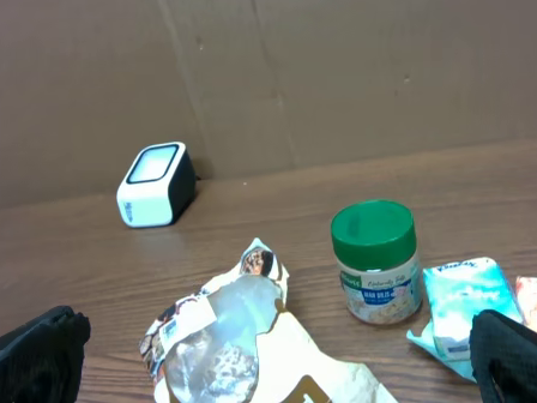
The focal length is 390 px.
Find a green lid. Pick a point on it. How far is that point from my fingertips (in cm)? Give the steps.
Where the fingertips would meet: at (284, 328), depth: about 9.5 cm
Green lid: at (373, 227), depth: about 30.0 cm
Ahead = object depth - fingertip depth = 30.0 - 9.5 = 20.5 cm
Right of the fingertips: about 6.8 cm
Down from the fingertips: about -0.3 cm
Total distance = sqrt(ahead^2 + right^2 + down^2) = sqrt(20.5^2 + 6.8^2 + (-0.3)^2) = 21.6 cm
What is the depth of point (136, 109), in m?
0.679
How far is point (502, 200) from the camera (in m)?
0.435
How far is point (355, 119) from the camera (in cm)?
60.2
